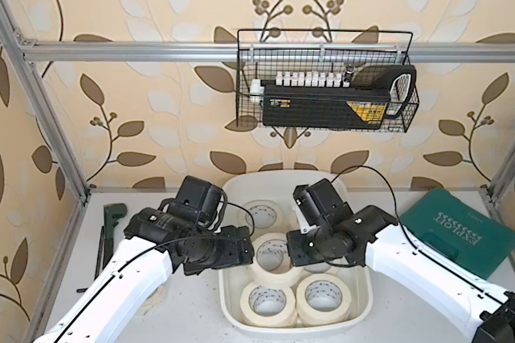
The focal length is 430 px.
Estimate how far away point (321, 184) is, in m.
0.686
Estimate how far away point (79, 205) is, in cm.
126.4
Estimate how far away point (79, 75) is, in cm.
100.4
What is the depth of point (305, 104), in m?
0.852
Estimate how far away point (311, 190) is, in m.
0.680
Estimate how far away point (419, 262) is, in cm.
57.2
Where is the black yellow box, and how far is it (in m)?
(368, 99), 0.847 m
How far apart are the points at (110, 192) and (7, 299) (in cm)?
43.1
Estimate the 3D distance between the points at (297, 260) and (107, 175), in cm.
70.8
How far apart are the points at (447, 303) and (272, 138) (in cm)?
71.4
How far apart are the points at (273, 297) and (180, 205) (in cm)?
43.6
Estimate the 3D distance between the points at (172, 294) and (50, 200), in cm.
41.8
